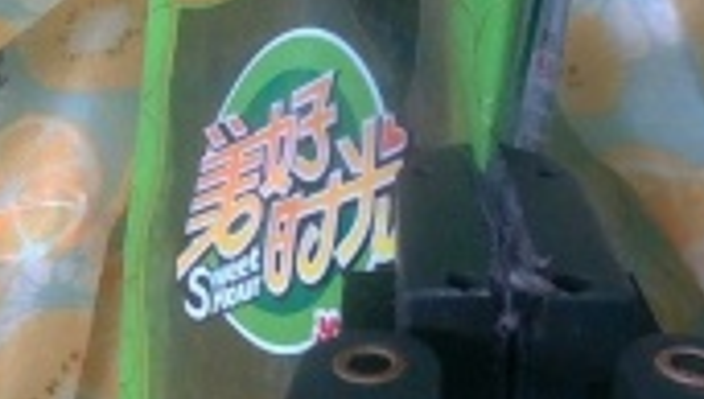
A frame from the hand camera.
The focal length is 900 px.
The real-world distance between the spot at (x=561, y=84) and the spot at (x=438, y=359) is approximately 108 millimeters.
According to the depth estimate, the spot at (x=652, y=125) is 153 millimeters from the camera.
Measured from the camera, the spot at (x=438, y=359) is 73 millimeters away.
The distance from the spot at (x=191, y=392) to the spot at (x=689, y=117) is 103 millimeters.
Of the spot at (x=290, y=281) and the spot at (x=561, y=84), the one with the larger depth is the spot at (x=561, y=84).
